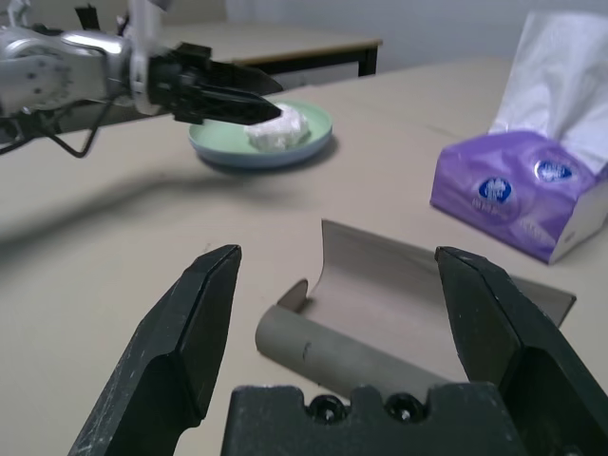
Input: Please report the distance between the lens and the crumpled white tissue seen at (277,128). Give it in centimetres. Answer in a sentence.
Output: Along the camera's viewing axis, the crumpled white tissue seen at (277,128) is 45.8 centimetres out.
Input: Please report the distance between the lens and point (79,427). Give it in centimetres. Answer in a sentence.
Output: Along the camera's viewing axis, point (79,427) is 19.0 centimetres out.
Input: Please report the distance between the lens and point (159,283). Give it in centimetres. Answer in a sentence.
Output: Along the camera's viewing axis, point (159,283) is 28.1 centimetres out.
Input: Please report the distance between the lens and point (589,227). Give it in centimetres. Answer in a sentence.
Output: Along the camera's viewing axis, point (589,227) is 30.8 centimetres out.
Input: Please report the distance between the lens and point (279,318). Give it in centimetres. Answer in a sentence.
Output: Along the camera's viewing axis, point (279,318) is 21.8 centimetres out.
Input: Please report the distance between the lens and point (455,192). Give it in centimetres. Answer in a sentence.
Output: Along the camera's viewing axis, point (455,192) is 33.6 centimetres out.
